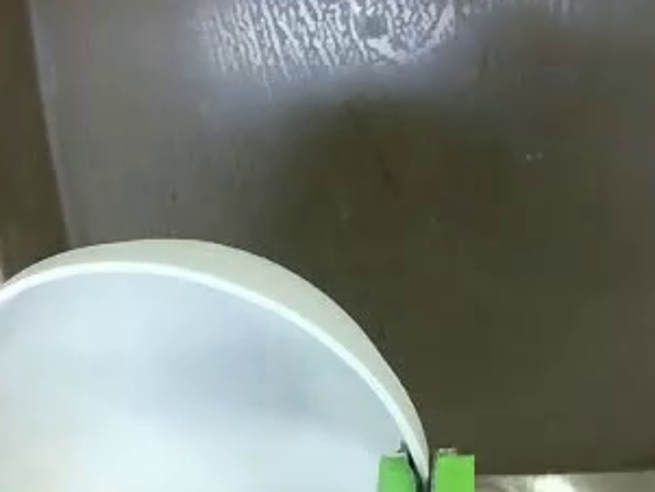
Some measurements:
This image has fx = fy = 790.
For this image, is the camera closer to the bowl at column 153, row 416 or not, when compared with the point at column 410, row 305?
Yes

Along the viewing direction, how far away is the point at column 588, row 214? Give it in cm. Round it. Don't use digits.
Twenty-six centimetres

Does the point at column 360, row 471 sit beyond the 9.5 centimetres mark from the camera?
Yes

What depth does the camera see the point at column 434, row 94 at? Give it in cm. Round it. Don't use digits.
Twenty-six centimetres

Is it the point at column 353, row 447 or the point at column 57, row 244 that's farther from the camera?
The point at column 57, row 244

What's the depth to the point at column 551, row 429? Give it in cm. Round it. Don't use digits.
Twenty-nine centimetres

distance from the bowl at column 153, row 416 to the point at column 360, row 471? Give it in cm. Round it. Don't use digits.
Five centimetres

